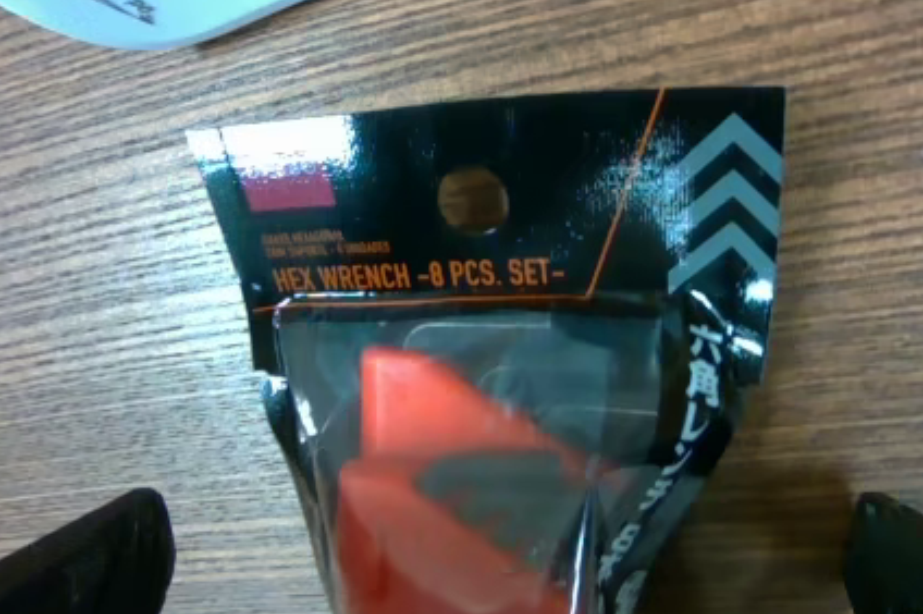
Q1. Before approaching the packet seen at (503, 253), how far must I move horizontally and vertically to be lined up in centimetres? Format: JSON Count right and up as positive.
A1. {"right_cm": -0.1, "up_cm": 3.2}

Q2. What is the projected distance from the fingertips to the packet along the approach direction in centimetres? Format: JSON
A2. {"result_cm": 1.7}

